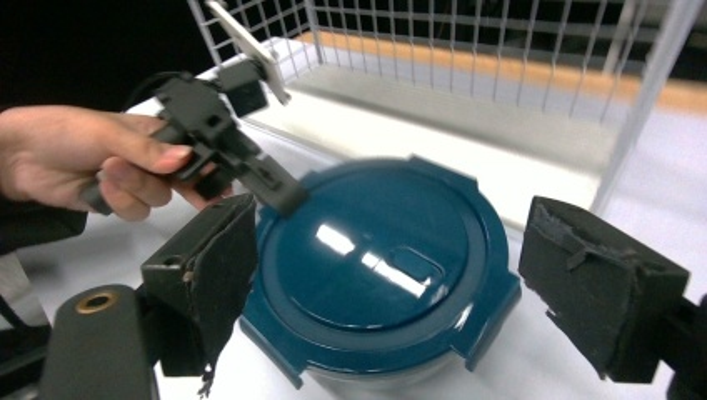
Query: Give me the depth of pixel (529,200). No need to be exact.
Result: I'd estimate 0.28 meters.
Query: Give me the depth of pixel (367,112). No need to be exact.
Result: I'd estimate 0.41 meters.
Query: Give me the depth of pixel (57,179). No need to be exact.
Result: I'd estimate 0.25 meters.
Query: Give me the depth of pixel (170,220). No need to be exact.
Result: I'd estimate 0.35 meters.
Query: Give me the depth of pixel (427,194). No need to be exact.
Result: I'd estimate 0.22 meters.
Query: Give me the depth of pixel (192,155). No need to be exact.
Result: I'd estimate 0.24 meters.
